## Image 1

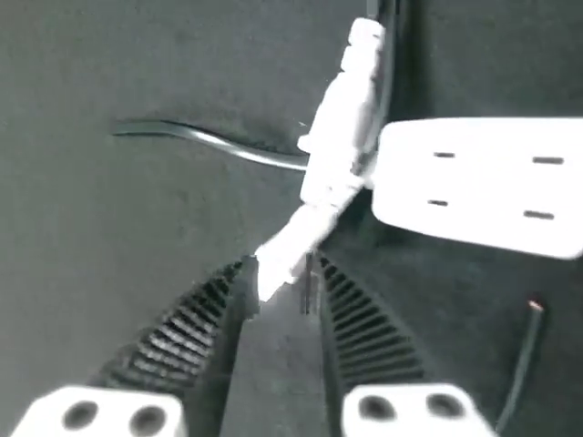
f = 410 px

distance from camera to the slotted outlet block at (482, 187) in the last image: 10 centimetres
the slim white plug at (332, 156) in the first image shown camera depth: 12 centimetres
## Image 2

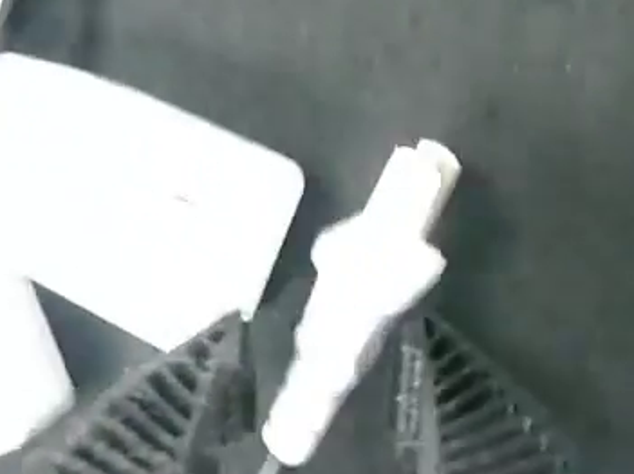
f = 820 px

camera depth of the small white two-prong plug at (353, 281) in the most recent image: 12 centimetres
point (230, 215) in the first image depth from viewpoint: 17 centimetres
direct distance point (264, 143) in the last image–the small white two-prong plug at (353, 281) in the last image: 3 centimetres
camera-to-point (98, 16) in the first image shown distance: 19 centimetres
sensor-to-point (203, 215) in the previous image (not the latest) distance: 17 centimetres
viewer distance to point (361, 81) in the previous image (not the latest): 12 centimetres
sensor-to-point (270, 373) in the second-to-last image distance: 17 centimetres
